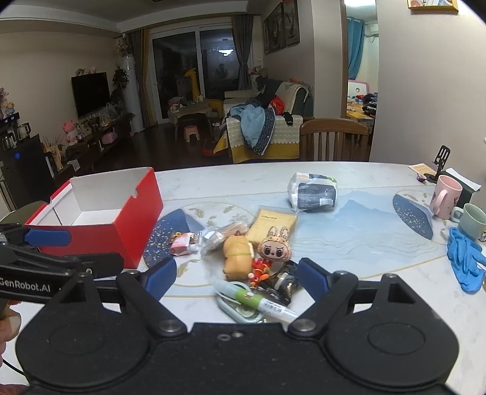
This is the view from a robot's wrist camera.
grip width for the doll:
0.045 metres
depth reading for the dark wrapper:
0.309 metres
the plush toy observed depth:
0.342 metres
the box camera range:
0.345 metres
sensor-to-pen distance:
0.284 metres
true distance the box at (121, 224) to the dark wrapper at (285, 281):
0.277 metres
